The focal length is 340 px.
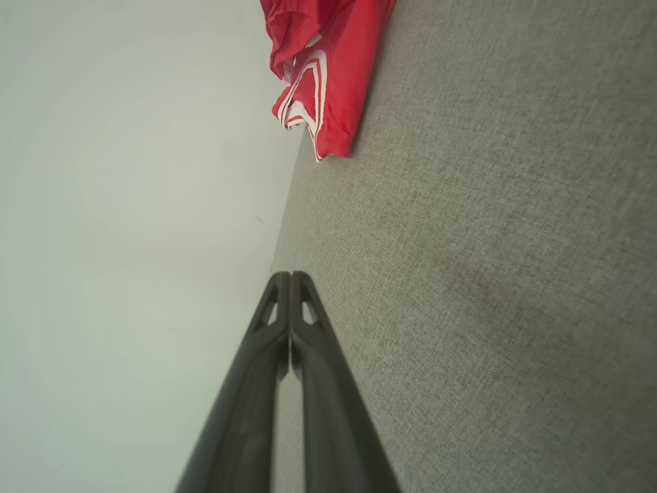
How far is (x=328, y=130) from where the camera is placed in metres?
0.220

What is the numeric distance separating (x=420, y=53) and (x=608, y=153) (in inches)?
4.37

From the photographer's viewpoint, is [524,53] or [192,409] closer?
[524,53]

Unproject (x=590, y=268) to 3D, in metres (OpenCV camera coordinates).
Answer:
(0.072, 0.006, 0.097)

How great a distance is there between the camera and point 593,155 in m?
0.101

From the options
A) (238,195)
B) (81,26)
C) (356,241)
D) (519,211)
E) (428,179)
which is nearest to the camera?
(519,211)

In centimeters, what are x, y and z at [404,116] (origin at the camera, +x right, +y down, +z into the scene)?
(4.0, -6.9, 18.0)

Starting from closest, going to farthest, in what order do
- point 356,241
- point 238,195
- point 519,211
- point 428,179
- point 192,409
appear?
point 519,211 → point 428,179 → point 356,241 → point 238,195 → point 192,409

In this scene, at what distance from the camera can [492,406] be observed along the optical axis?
0.118m

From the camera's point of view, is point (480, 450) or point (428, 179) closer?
point (480, 450)

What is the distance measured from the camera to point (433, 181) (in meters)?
0.157

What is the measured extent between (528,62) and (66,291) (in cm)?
66.6

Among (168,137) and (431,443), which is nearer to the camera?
(431,443)

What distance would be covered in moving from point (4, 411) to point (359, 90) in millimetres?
896

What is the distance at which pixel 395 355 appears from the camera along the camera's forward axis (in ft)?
0.540

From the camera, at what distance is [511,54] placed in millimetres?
130

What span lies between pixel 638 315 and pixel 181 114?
505mm

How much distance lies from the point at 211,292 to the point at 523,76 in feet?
1.906

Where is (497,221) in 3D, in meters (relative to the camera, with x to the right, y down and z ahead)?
(0.060, -0.009, 0.125)

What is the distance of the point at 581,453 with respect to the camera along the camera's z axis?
0.307 feet

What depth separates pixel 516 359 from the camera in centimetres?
11.3

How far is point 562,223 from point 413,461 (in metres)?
0.113

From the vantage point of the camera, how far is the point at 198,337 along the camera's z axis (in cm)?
64.7
